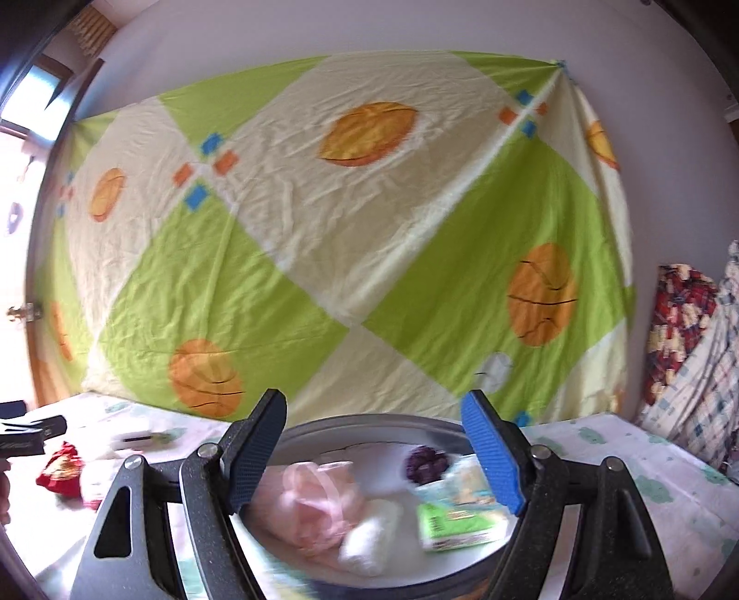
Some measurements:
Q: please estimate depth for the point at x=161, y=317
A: Looking through the camera, the point at x=161, y=317 is about 37.4 cm away.
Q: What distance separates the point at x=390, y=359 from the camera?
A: The point at x=390, y=359 lies at roughly 41.2 cm from the camera.
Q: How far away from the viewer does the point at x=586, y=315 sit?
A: The point at x=586, y=315 appears at a camera distance of 38.1 cm.
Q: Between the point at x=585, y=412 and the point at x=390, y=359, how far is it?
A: The estimated distance from the point at x=585, y=412 to the point at x=390, y=359 is 38.8 cm.
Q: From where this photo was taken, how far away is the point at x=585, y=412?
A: Looking through the camera, the point at x=585, y=412 is about 39.7 cm away.
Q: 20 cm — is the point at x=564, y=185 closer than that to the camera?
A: No.
